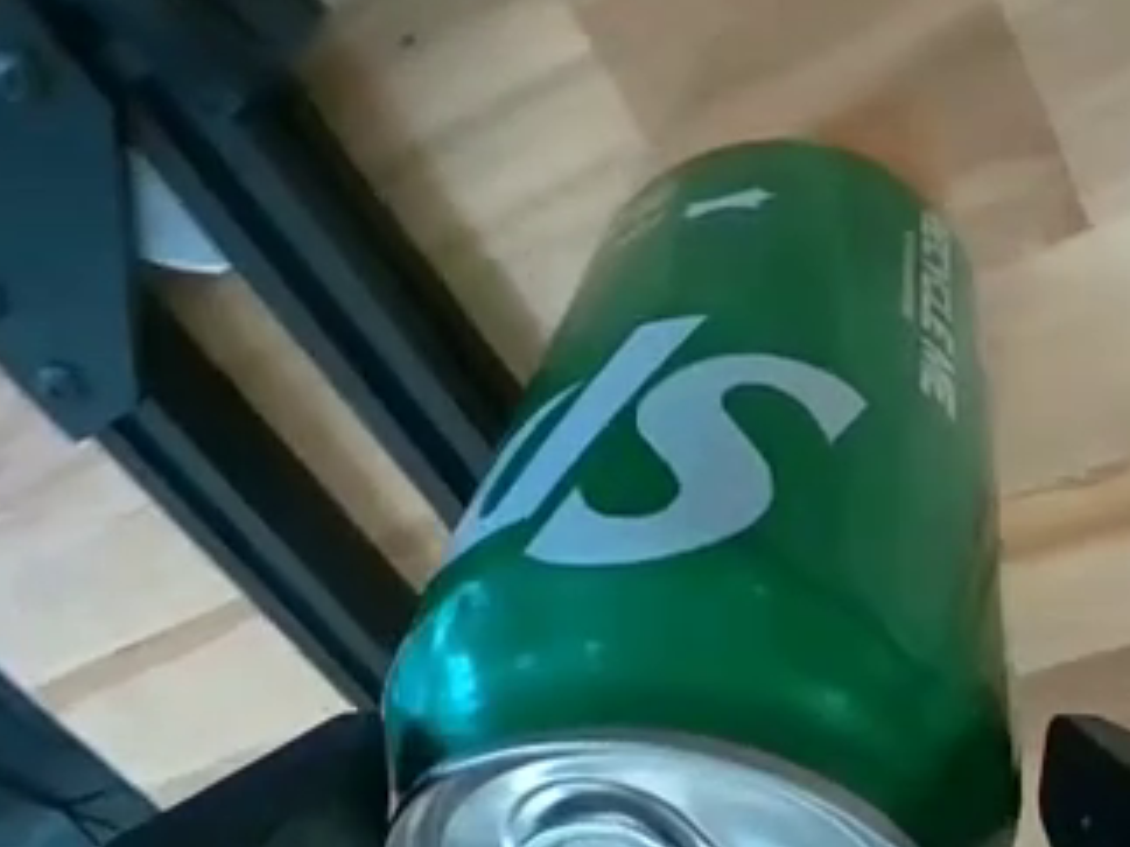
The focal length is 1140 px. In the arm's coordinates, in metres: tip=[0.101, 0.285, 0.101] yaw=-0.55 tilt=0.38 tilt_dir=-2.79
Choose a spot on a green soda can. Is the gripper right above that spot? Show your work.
Green soda can: at (704, 775)
Going straight down, the gripper lands at: (723, 761)
Offset right in the image ≈ 0.001 m
Offset up in the image ≈ 0.015 m
Image right, in the arm's axes = (cos(yaw), sin(yaw)) = (cos(-0.55), sin(-0.55)) = (0.853, -0.523)
Image up, in the arm's axes = (-sin(yaw), cos(yaw)) = (0.523, 0.853)
Move = offset right × image right + offset up × image up = 0.001 × (0.853, -0.523) + 0.015 × (0.523, 0.853) = (0.009, 0.012) m
Target = tip + move = (0.101, 0.285) + (0.009, 0.012) = (0.110, 0.297) m
Length of the move = √(0.009² + 0.012²) = 0.015 m
Lined up (within 0.02 m)? 0.015 < 0.02, so yes
